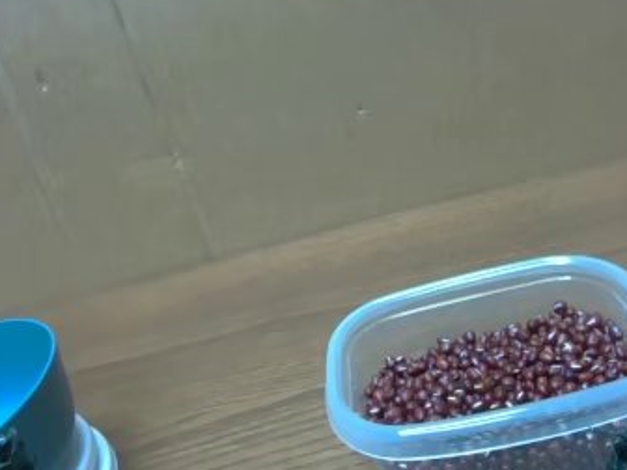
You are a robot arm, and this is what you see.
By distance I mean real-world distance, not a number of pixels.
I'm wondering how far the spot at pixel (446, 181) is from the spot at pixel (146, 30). Approximately 32.8 cm
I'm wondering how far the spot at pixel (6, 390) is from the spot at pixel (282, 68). Approximately 36.4 cm
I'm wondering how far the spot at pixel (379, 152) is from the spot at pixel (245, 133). Approximately 13.6 cm
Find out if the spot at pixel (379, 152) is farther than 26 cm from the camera Yes
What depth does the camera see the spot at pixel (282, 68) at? Approximately 58.1 cm
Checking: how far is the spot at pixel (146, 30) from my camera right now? Approximately 57.2 cm
